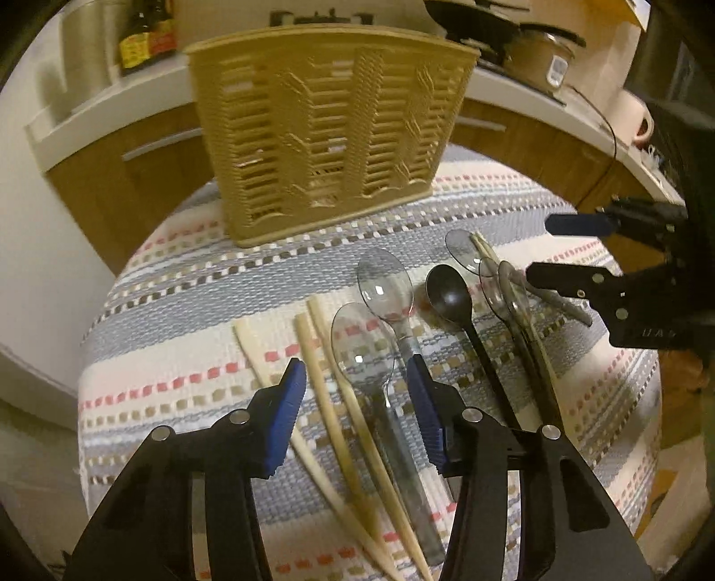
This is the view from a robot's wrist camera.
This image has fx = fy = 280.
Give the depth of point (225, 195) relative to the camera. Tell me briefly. Roughly 6.0 inches from the viewpoint.
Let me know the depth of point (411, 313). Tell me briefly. It's roughly 7.0 inches from the lens.
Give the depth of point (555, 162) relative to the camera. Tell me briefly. Looks like 20.1 inches.
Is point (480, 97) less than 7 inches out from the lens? No.
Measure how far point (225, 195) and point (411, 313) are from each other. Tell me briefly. About 5.6 inches.
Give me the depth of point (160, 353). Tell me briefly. Estimated at 5.7 inches.
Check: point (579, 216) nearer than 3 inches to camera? No.
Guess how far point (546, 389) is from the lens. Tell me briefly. About 6.1 inches from the camera.
